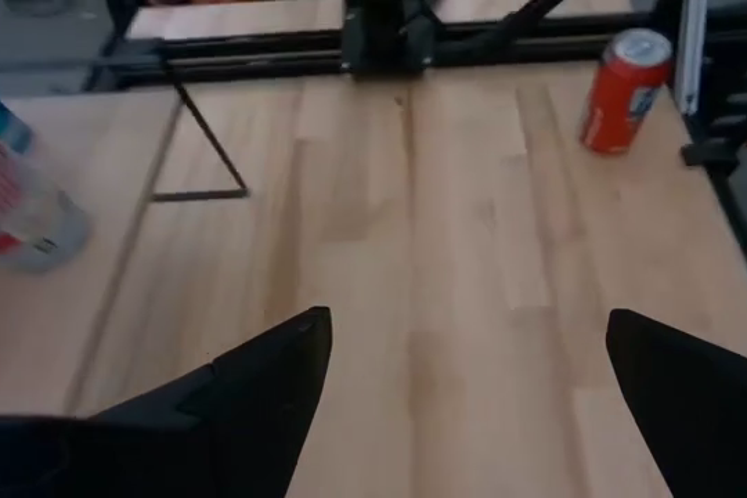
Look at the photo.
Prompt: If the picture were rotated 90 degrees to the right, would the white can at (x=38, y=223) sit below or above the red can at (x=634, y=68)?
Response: above

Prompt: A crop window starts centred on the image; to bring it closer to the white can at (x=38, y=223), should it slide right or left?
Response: left

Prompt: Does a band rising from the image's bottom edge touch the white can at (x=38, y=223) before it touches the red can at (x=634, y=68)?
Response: yes

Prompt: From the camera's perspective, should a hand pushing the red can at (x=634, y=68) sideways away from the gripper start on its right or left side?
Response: left

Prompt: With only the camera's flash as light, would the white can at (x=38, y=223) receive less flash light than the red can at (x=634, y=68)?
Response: no

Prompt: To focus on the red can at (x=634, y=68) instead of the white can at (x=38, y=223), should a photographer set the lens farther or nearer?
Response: farther

